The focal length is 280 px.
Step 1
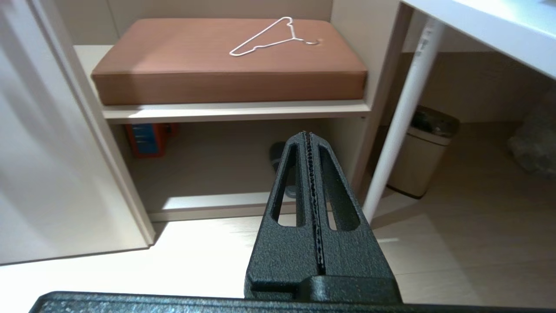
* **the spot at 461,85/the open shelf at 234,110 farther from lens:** spot at 461,85
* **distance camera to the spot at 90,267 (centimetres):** 82.1
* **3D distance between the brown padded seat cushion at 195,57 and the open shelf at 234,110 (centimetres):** 17.4
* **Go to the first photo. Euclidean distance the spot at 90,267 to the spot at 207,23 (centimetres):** 84.3
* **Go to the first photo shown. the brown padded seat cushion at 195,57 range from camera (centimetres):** 72.8
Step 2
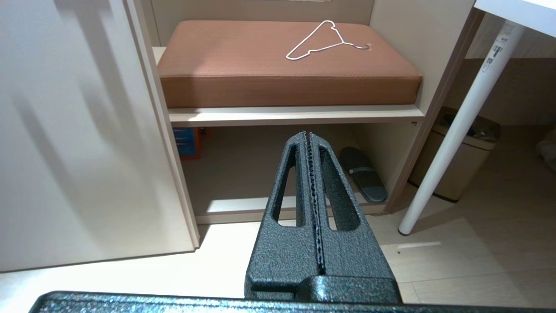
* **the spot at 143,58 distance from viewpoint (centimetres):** 49.6
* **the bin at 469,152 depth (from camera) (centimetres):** 93.5
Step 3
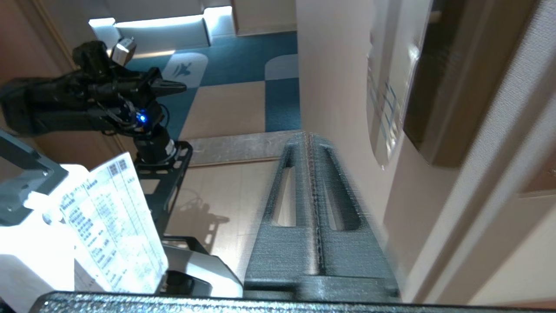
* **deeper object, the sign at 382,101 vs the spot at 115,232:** spot at 115,232
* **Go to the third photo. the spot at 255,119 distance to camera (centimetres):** 180.3
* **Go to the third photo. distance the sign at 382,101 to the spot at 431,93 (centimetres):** 3.5
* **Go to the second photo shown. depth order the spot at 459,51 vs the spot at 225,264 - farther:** spot at 225,264
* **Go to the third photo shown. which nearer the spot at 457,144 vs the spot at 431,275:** spot at 457,144
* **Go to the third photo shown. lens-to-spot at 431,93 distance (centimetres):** 18.3
